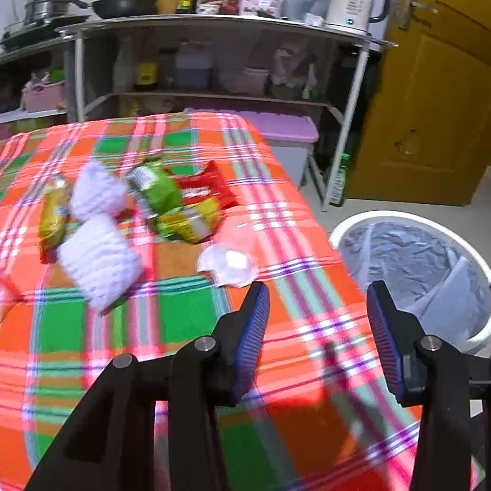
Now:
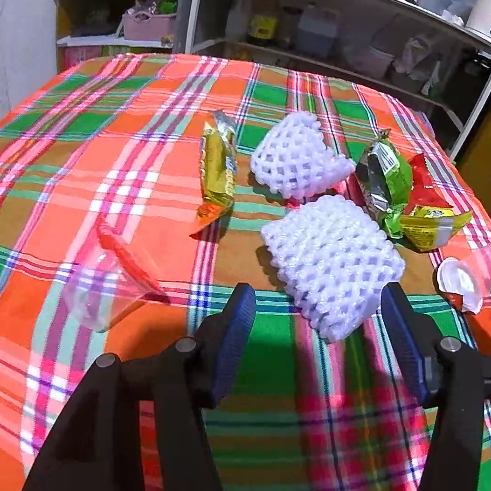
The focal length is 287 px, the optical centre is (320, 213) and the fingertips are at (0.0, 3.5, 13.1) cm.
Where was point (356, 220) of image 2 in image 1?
[101, 231]
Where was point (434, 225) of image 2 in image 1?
[185, 218]
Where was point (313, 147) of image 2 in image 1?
[99, 184]
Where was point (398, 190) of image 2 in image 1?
[162, 198]
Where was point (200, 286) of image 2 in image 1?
[40, 290]
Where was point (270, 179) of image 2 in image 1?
[77, 214]
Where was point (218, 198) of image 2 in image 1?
[45, 235]
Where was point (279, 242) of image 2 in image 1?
[65, 257]
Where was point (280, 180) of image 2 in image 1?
[82, 213]
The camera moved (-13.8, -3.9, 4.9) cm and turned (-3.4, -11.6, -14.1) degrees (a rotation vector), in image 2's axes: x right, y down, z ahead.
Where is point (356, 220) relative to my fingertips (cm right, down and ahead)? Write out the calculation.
Match in image 1: (101, 231)
Lens distortion: too large to triangulate
Estimated depth: about 14.3 cm
Right of the camera = (x - centre x) * depth / focal length = (356 - 320) * 14.3 / 287 = 1.8 cm
Down from the camera = (y - centre y) * depth / focal length = (220 - 213) * 14.3 / 287 = 0.3 cm
From the fingertips = (right, down, depth) - fingertips = (1.8, 0.3, 14.3) - (0.0, 3.5, 13.1) = (1.8, -3.2, 1.2) cm
Between the fingers? no
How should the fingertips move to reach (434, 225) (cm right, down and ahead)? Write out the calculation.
Match in image 1: (185, 218)
Lens distortion: too large to triangulate
Estimated depth: about 18.3 cm
Right of the camera: about 7.7 cm
Down from the camera: about 0.8 cm
From the fingertips = (right, down, depth) - fingertips = (7.7, 0.8, 18.3) - (0.0, 3.5, 13.1) = (7.7, -2.7, 5.2) cm
Between the fingers? no
